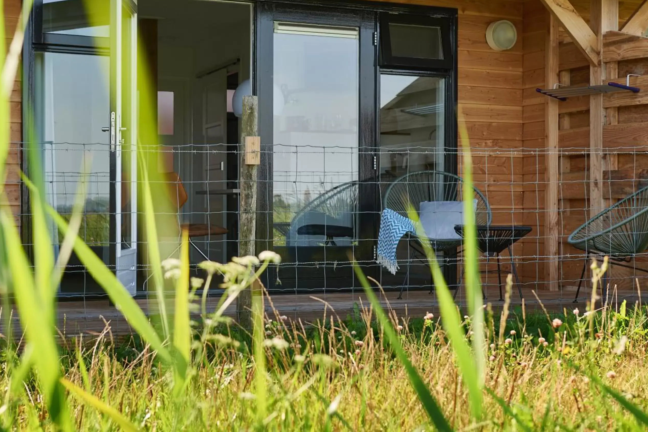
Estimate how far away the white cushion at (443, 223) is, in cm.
575.4
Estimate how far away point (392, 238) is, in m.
5.344
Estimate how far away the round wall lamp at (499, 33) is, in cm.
658.2
